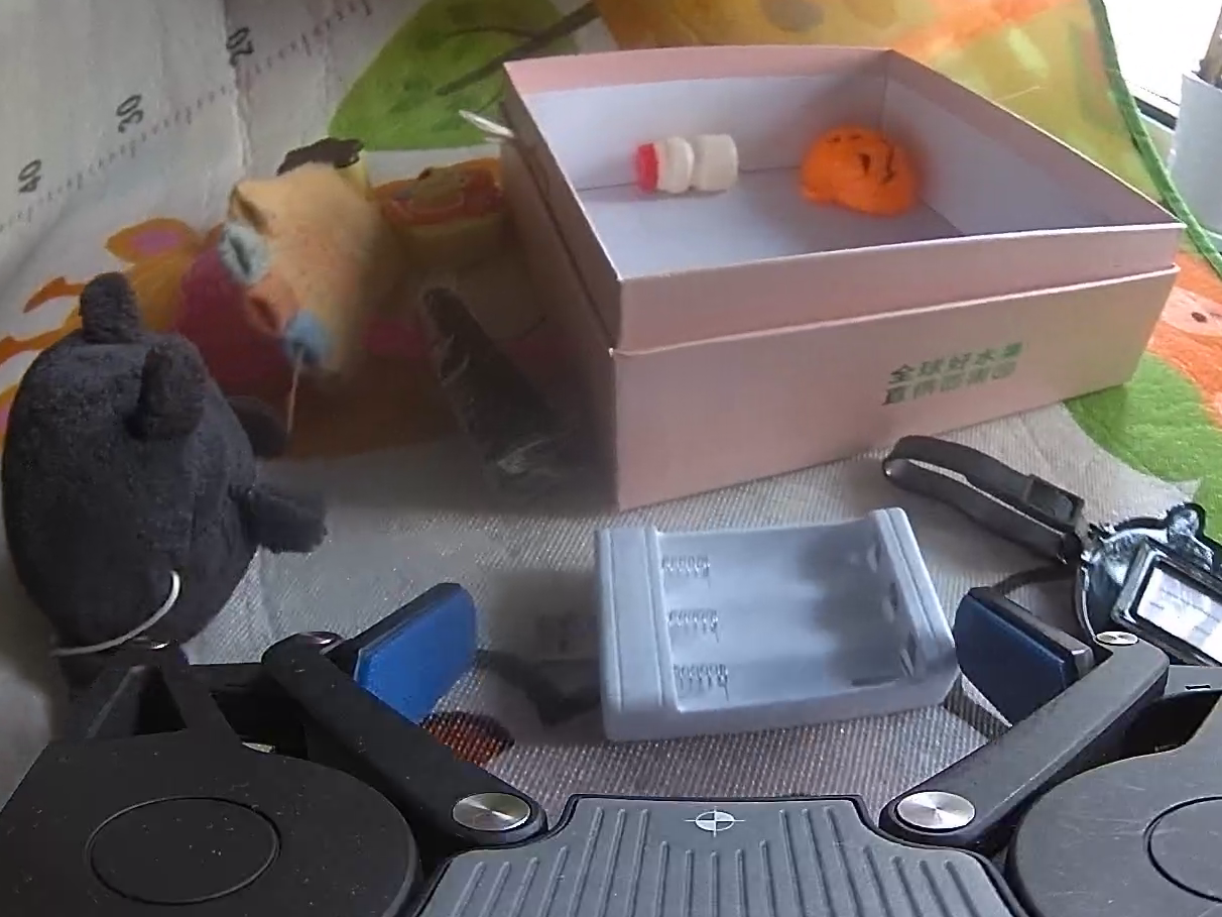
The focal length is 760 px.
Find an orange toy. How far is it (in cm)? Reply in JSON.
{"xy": [858, 169], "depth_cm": 33.1}
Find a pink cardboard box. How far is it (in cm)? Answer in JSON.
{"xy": [757, 329], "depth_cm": 17.2}
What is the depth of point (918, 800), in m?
0.063
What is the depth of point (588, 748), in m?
0.147
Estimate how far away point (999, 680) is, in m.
0.111
